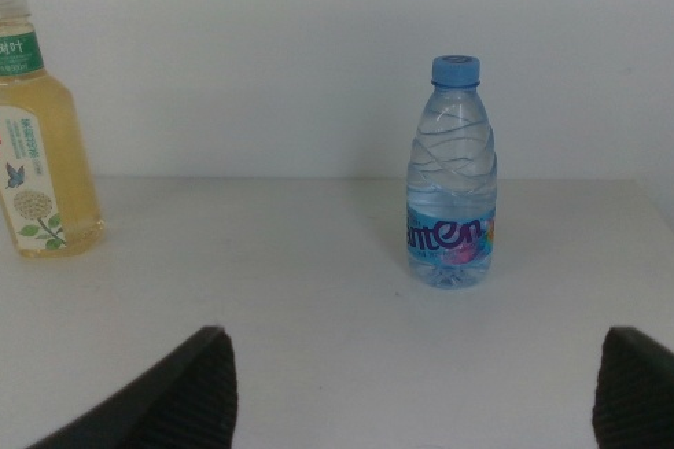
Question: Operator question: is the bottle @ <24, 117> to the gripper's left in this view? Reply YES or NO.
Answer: YES

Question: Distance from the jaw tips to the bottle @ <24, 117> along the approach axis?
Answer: 348 mm

